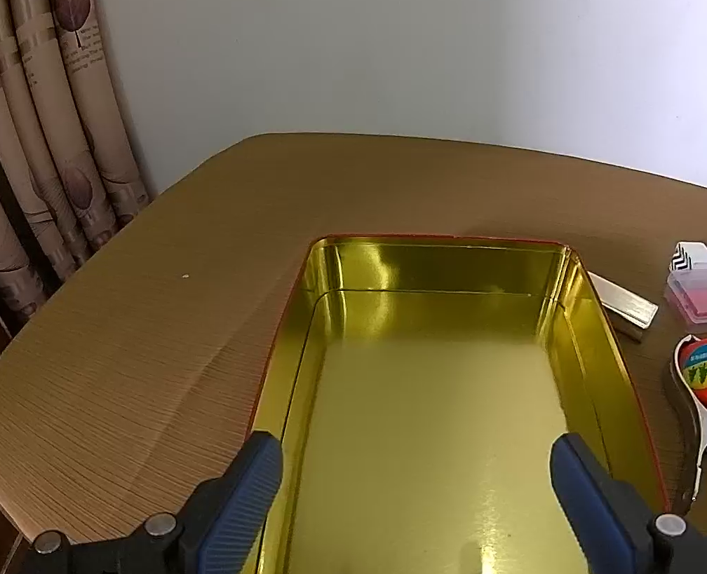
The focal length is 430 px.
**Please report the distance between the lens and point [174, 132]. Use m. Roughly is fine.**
It's 0.74 metres away.

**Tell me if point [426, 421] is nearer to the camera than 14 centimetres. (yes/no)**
no

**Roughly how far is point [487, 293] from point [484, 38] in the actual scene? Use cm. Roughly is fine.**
Roughly 34 centimetres in a straight line.

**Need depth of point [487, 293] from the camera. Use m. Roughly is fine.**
Depth: 0.31 metres.

